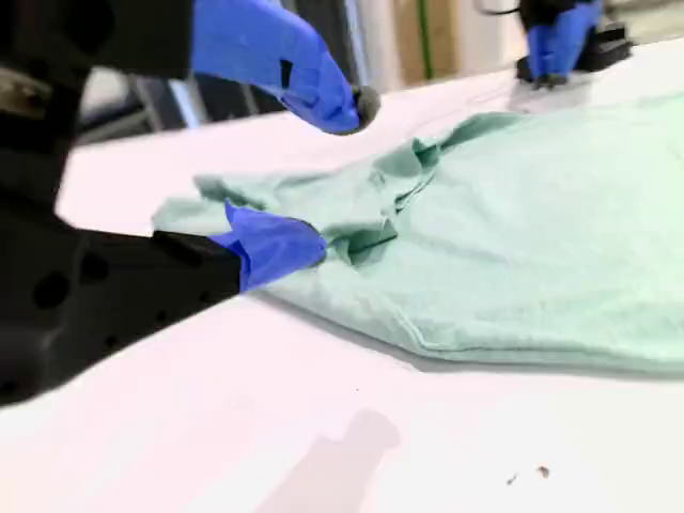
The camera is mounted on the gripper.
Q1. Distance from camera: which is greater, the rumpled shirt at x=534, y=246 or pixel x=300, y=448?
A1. the rumpled shirt at x=534, y=246

